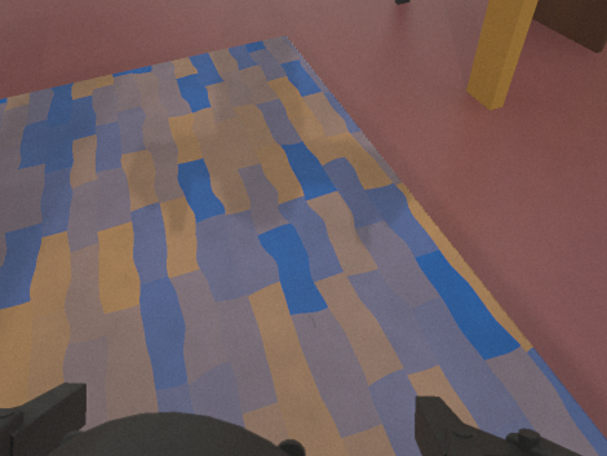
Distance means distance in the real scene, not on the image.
What is the direct line distance between the point at [366, 196] and the point at [335, 57]? Round it. 206 centimeters
Is the point at [574, 439] set back farther from the camera than the point at [335, 57]? (yes/no) no
The point at [381, 315] and the point at [430, 66]: distance? Round it. 207 centimeters
Find the distance between the point at [430, 66] and the camera. Round it. 200 centimeters
If you stretched a string from the point at [574, 273] straight to the point at [364, 168], how long would it be? Round it. 120 centimeters
Depth reading at the point at [364, 168]? Round it. 27 centimeters
Give me the range from the camera to the point at [366, 196]. Round it. 26 centimeters
